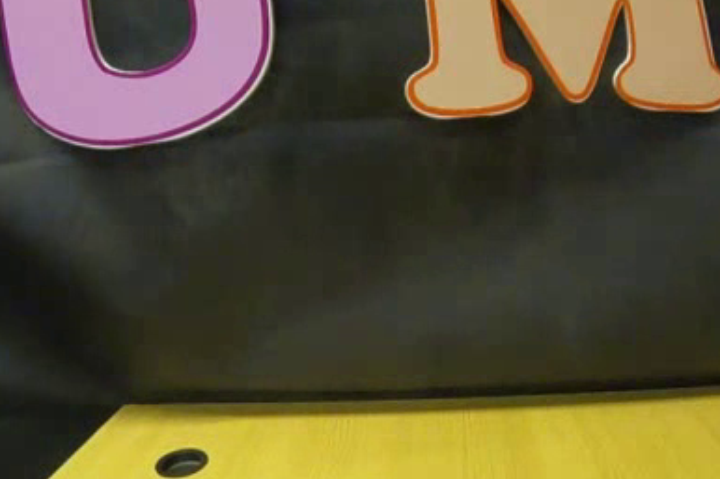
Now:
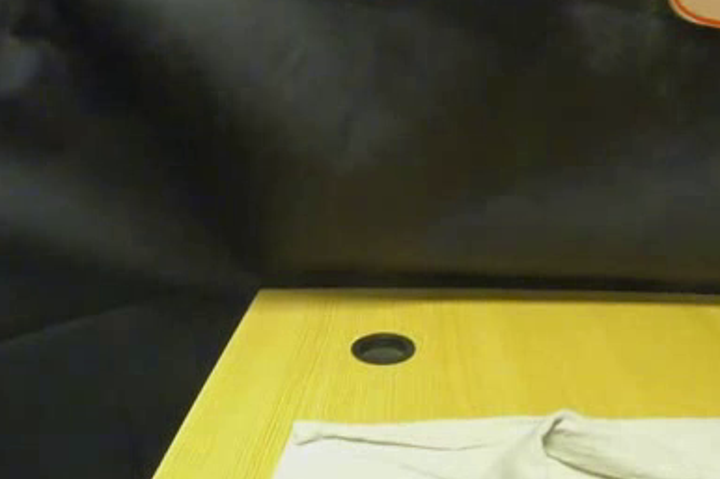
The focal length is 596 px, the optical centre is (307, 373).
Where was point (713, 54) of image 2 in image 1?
[492, 143]
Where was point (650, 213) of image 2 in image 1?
[446, 318]
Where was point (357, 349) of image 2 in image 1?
[162, 462]
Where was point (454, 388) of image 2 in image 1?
out of view
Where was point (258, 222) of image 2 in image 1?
[108, 351]
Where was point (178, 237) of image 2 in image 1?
[38, 365]
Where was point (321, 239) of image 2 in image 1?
[147, 364]
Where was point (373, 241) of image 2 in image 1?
[188, 364]
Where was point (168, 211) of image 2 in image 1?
[27, 345]
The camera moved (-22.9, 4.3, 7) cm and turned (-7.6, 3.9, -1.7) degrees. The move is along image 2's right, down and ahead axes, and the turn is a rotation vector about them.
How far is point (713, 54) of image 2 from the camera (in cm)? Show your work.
Same point in image 1: (492, 143)
Lens distortion: too large to triangulate
Depth ≈ 36.8 cm
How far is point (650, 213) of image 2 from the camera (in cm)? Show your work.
Same point in image 1: (446, 318)
Lens distortion: too large to triangulate
Depth ≈ 48.4 cm
